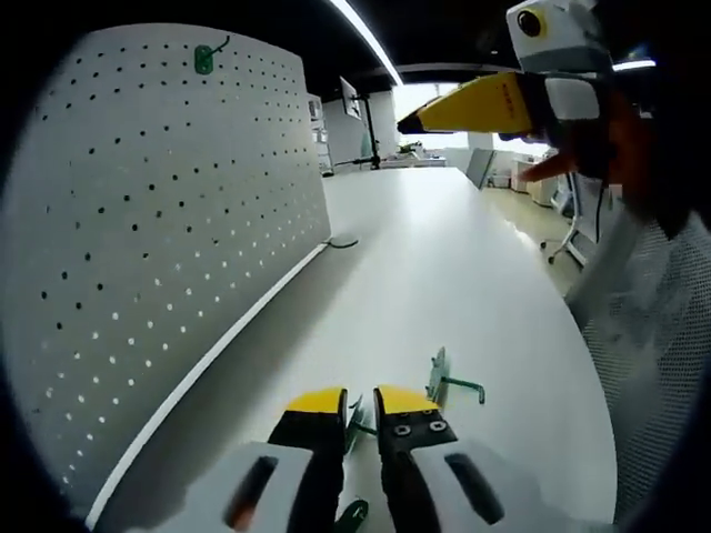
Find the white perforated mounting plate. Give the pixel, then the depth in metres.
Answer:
[167, 222], 0.149 metres

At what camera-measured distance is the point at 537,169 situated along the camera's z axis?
145 millimetres

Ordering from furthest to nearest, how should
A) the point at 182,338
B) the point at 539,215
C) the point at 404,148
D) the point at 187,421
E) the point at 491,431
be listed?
the point at 404,148 → the point at 539,215 → the point at 182,338 → the point at 187,421 → the point at 491,431

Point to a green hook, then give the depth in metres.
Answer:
(356,419), 0.133 metres

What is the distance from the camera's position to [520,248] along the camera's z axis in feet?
1.040

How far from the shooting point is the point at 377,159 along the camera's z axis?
1.935 metres

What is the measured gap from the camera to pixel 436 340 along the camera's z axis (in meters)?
0.194

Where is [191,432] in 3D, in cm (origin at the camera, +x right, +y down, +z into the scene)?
(-13.7, 12.8, 12.4)

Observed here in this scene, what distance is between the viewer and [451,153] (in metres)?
4.429

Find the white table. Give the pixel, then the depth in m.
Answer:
(444, 267), 0.301 m

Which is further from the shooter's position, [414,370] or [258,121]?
[258,121]

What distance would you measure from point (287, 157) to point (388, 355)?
0.290 metres

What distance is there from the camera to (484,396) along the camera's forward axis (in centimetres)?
13.5

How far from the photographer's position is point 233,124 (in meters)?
0.196

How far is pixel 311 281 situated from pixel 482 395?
250 millimetres

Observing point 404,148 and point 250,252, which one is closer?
point 250,252

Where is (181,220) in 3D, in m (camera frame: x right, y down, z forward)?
(-0.158, -0.050, 0.164)

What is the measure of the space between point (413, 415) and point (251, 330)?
215 mm

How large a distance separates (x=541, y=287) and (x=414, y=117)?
250 mm

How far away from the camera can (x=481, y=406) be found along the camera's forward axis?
0.422 ft
